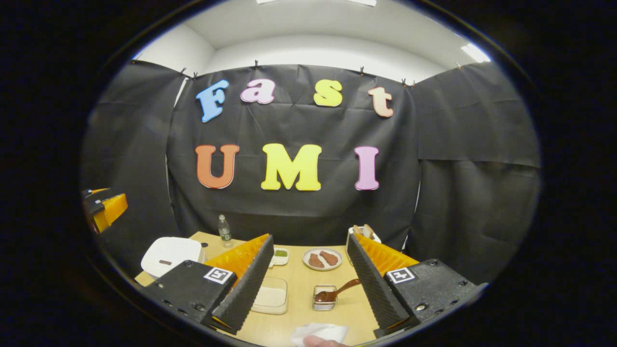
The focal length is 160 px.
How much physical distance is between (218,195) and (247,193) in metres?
0.205

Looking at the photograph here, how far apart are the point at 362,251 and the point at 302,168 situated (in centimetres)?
82.8

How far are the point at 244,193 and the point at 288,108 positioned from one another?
665 millimetres

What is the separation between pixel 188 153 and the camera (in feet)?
2.586

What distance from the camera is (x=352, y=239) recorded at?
0.431 feet

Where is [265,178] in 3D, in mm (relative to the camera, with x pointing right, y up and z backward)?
(-270, -7, -895)

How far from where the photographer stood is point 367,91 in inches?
35.75

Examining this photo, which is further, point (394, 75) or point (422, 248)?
point (394, 75)

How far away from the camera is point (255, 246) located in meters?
0.117

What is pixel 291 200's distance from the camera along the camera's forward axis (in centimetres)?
90.7

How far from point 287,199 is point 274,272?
0.482 metres

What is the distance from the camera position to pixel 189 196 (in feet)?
2.623

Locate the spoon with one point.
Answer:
(332, 295)

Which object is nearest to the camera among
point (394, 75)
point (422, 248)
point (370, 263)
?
point (370, 263)

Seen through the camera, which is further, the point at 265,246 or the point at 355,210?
the point at 355,210

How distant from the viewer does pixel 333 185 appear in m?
0.921

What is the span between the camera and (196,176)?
2.656 ft

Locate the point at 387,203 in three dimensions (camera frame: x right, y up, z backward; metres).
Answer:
(0.519, -0.204, -0.940)
